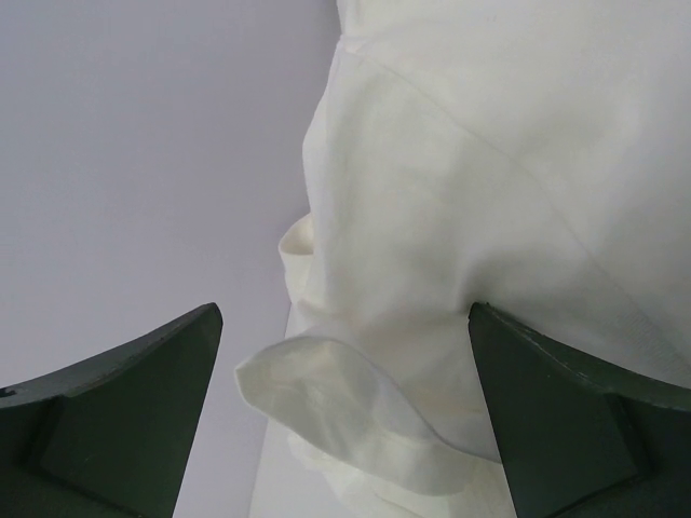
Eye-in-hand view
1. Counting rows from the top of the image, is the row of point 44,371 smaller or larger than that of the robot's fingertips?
The row number is larger for point 44,371.
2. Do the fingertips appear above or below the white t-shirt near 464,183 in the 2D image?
In the 2D image, the fingertips are below the white t-shirt near 464,183.
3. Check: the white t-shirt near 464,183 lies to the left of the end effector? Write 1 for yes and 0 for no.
0
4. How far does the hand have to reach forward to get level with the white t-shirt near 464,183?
Something like 1.5 cm.
